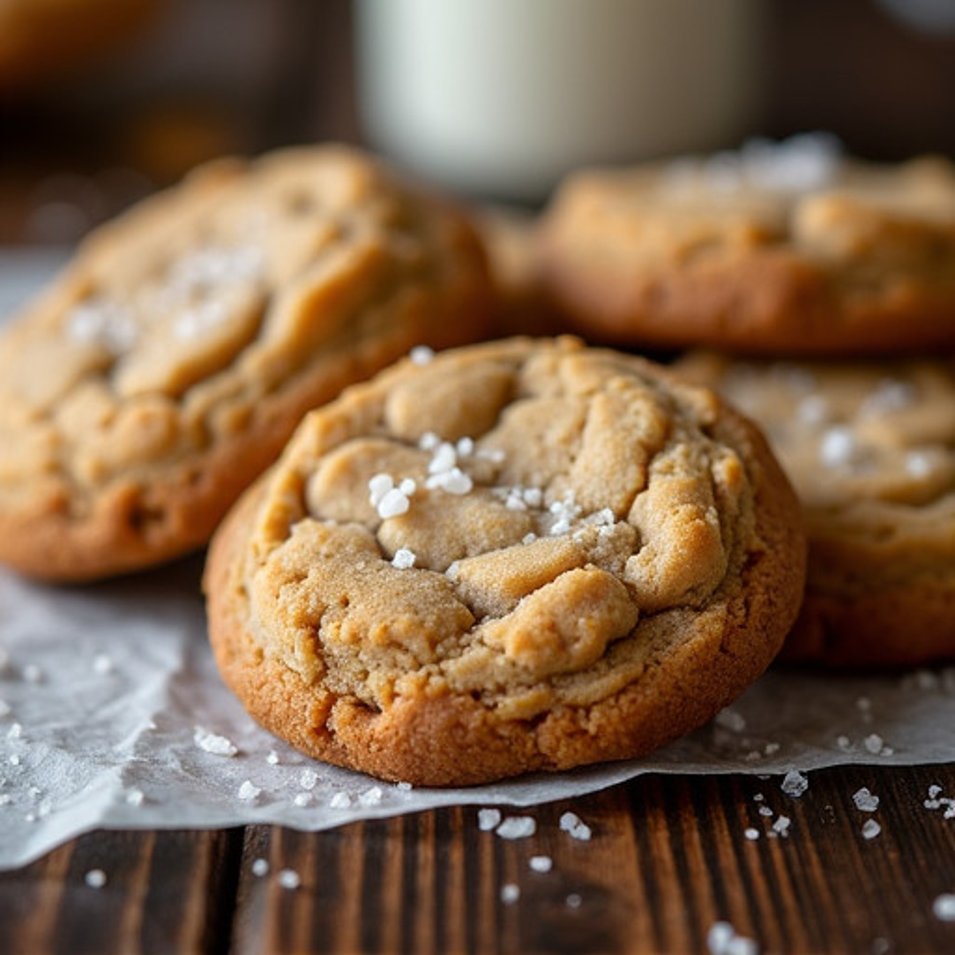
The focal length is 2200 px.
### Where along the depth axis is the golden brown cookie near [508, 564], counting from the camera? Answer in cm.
Roughly 28.3cm from the viewpoint.

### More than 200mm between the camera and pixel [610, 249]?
Yes

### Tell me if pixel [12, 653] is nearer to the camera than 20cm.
No

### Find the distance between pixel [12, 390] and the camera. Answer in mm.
I'd estimate 347mm.

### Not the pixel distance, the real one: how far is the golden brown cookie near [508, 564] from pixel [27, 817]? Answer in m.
0.069m

